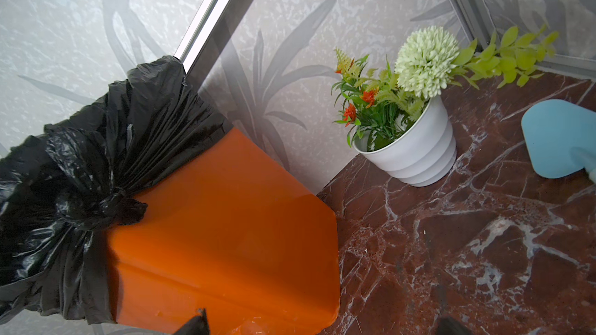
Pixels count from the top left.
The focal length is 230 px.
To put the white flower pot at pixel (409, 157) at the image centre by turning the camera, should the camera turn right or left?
Right.
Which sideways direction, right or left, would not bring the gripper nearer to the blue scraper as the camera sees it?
Left.
